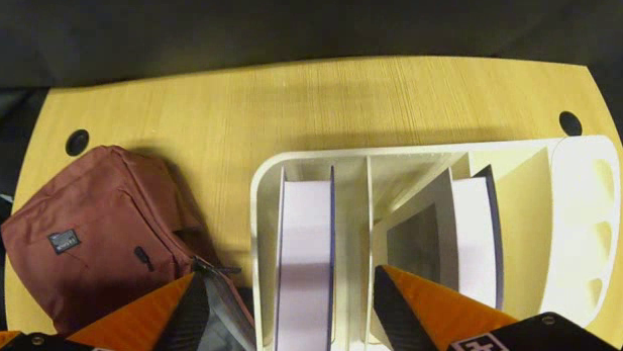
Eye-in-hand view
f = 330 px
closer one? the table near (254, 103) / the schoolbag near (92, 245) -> the schoolbag
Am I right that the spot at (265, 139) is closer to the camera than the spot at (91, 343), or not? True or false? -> false
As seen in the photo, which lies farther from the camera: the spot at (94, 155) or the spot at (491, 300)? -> the spot at (94, 155)
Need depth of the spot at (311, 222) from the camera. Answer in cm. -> roughly 17.2 centimeters
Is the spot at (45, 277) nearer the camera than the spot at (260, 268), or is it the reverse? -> the spot at (260, 268)
